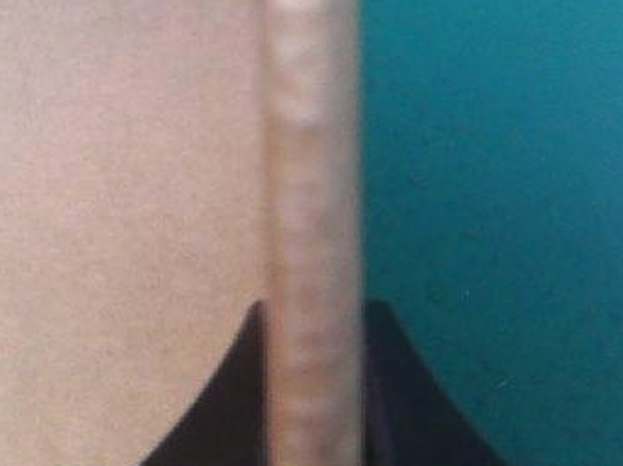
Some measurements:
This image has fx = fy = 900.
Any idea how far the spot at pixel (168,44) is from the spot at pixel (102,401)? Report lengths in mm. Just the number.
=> 75
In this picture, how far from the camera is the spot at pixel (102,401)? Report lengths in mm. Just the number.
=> 190
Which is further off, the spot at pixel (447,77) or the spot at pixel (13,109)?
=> spot at pixel (447,77)
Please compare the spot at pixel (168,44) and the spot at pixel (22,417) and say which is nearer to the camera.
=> spot at pixel (168,44)
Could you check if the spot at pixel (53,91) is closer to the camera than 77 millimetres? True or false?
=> false
